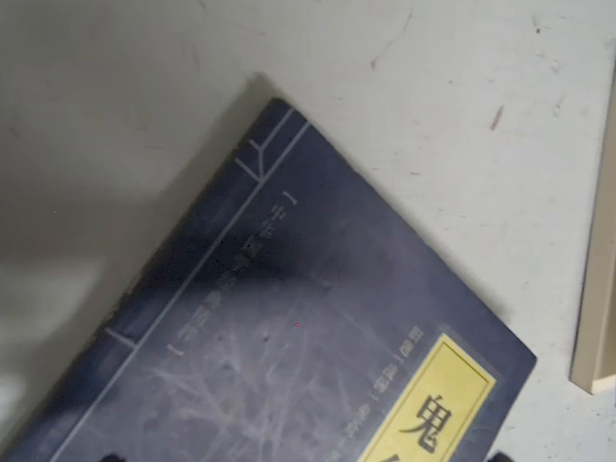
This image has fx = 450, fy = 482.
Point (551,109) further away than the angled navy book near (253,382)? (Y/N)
Y
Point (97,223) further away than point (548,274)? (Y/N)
N
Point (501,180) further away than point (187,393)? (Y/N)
Y
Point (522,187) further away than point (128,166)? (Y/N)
Y
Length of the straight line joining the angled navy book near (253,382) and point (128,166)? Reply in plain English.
Close to 0.065 meters.
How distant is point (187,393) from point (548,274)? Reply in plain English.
Somewhere around 0.144 meters.
